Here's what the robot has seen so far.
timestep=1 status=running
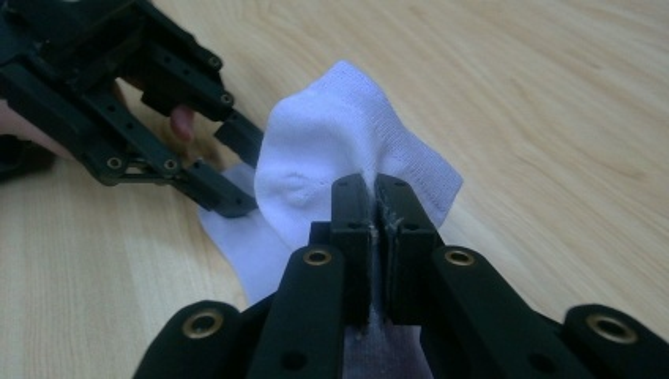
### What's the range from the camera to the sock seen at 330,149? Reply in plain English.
The distance from the camera to the sock seen at 330,149 is 99mm.

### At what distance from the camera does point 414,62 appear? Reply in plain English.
Point 414,62 appears at a camera distance of 260mm.

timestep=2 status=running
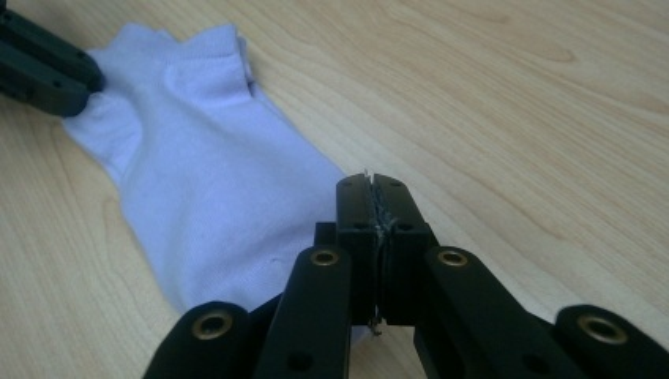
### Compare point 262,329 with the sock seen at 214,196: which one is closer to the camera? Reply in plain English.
For point 262,329 versus the sock seen at 214,196, closer to the camera is point 262,329.

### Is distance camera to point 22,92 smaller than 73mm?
No

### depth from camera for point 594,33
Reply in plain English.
Point 594,33 appears at a camera distance of 192mm.

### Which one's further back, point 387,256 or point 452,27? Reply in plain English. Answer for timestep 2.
Between point 387,256 and point 452,27, the greater distance from the camera belongs to point 452,27.

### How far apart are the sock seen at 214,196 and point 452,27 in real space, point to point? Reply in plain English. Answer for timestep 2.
The direct distance between the sock seen at 214,196 and point 452,27 works out to 164mm.

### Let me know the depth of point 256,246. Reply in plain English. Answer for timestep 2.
Point 256,246 is at a depth of 110mm.

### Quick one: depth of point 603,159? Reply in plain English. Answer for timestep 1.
Along the camera's viewing axis, point 603,159 is 201mm out.

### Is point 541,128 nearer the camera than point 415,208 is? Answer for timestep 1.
No

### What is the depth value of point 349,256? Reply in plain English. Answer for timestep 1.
The distance between the lens and point 349,256 is 76mm.

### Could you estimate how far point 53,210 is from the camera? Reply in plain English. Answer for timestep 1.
Measured from the camera, point 53,210 is 209mm away.

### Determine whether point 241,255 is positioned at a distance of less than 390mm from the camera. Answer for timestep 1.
Yes

